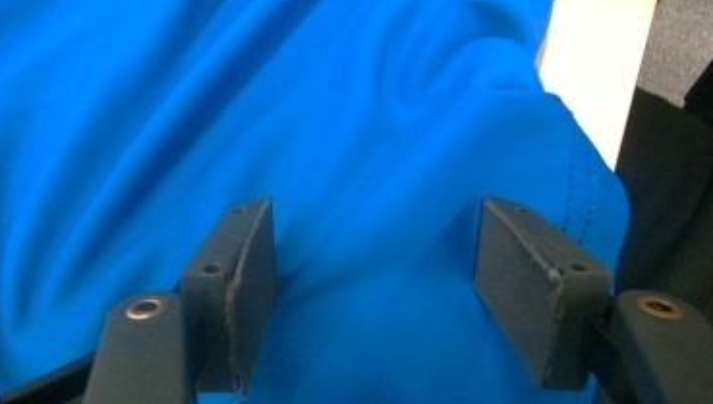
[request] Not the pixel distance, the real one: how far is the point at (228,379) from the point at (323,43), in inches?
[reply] 4.4 in.
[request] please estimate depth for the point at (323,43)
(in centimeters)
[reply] 14.3 cm.
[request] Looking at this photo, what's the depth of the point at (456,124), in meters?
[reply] 0.118 m.
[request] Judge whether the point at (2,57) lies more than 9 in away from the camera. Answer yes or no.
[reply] No.
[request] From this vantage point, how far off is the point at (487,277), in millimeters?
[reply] 96 mm.
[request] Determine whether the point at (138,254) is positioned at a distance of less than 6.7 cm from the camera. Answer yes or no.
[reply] No.
